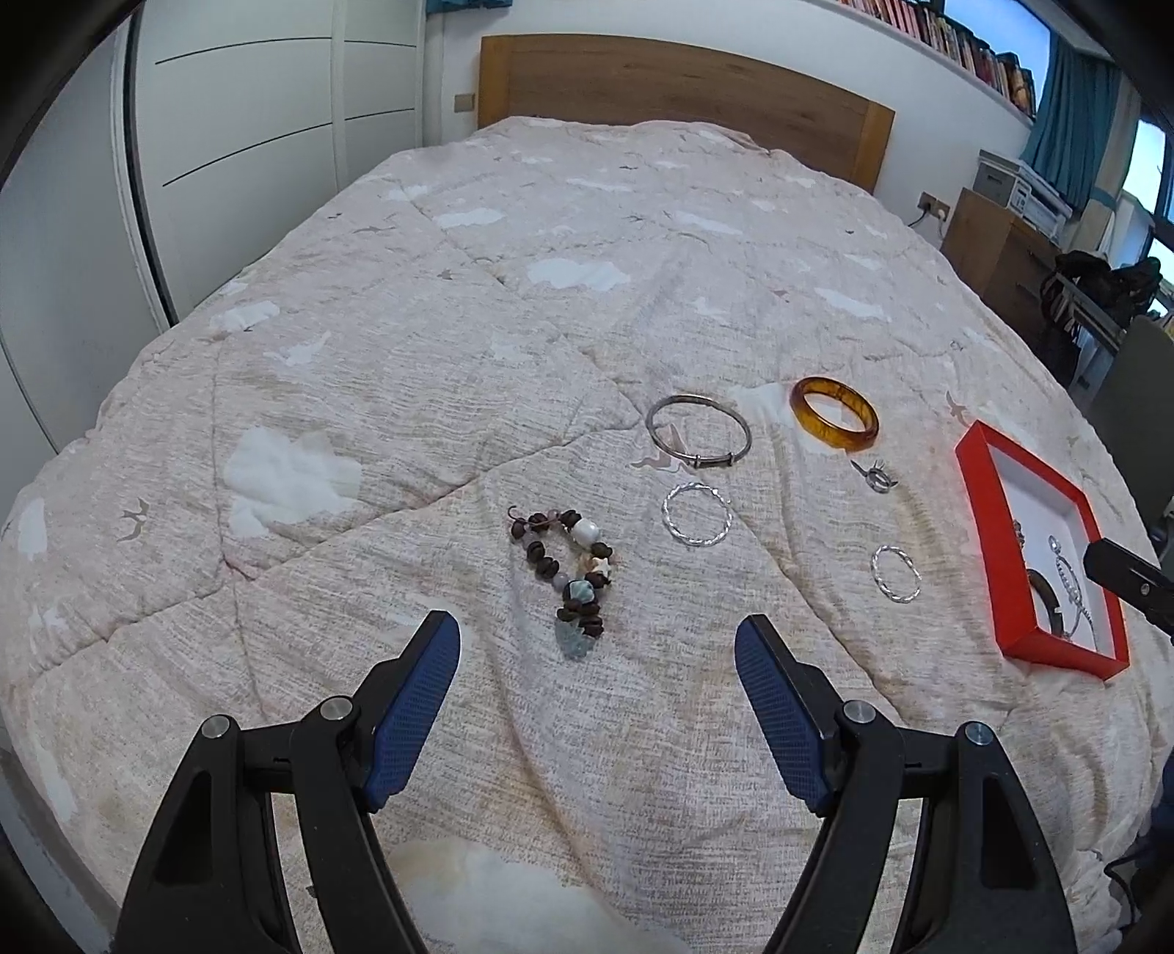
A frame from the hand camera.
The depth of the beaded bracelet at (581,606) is 20.3 centimeters.
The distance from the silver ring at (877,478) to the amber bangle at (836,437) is 4.3 centimeters.
